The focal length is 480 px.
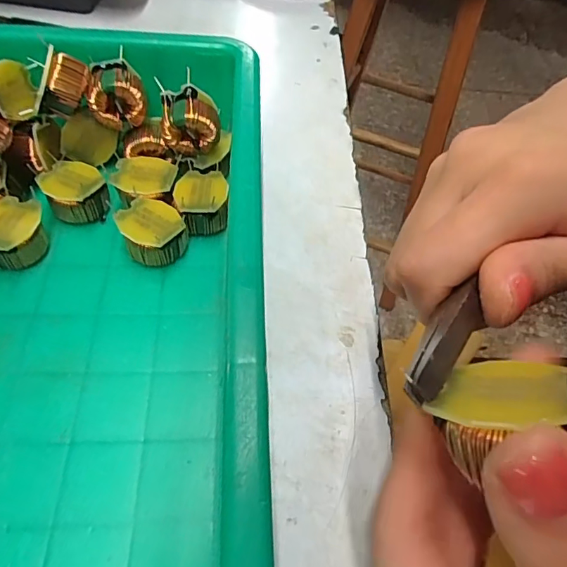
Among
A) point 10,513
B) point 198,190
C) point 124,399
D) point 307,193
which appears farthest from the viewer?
point 307,193

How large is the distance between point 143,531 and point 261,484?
0.219 feet

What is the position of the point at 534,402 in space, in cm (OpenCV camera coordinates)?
(5.0, 2.4, 9.4)

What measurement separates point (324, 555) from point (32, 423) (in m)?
0.116

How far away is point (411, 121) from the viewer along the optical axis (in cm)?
158.4

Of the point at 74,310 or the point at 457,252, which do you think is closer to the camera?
the point at 457,252

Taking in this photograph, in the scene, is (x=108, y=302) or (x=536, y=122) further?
(x=108, y=302)

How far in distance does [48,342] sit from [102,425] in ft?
0.147

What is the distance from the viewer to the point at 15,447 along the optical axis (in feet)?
0.562

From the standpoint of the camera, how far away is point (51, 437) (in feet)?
0.573

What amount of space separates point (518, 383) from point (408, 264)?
50 mm

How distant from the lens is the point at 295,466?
0.177 m

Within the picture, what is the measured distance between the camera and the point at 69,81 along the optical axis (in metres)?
0.221

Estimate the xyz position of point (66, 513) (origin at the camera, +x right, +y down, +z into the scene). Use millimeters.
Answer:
(-73, 78, 161)

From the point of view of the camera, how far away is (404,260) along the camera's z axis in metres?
0.144

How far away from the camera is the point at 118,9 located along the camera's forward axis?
38.7cm

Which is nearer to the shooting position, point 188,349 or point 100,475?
point 100,475

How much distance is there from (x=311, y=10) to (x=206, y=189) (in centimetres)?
26.0

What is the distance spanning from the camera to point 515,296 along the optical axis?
12.0 centimetres

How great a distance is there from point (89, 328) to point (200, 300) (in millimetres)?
48

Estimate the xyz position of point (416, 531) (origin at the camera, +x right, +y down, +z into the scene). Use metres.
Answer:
(0.032, 0.059, 0.114)

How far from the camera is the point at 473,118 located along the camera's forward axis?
1730mm

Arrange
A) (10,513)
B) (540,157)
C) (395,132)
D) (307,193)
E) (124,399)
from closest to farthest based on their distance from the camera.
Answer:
1. (540,157)
2. (10,513)
3. (124,399)
4. (307,193)
5. (395,132)
